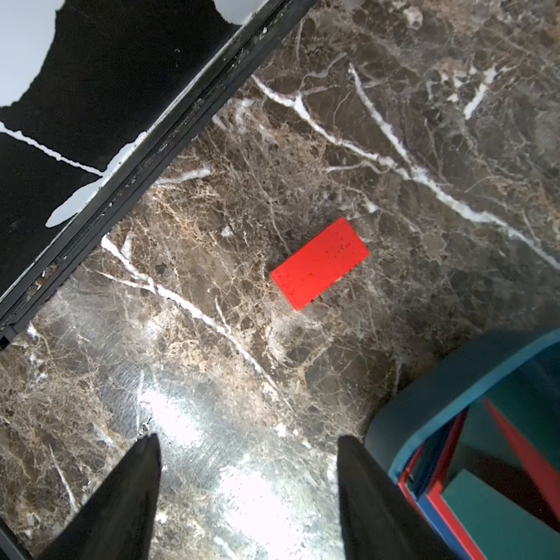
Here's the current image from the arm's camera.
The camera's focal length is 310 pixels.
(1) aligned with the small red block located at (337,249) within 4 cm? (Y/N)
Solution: N.
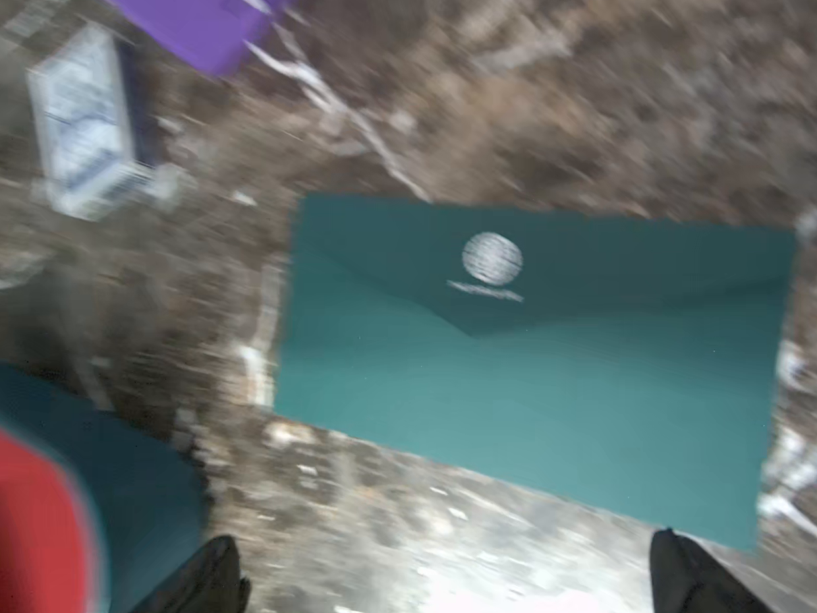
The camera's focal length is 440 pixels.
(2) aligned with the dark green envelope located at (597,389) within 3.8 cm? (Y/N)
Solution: N.
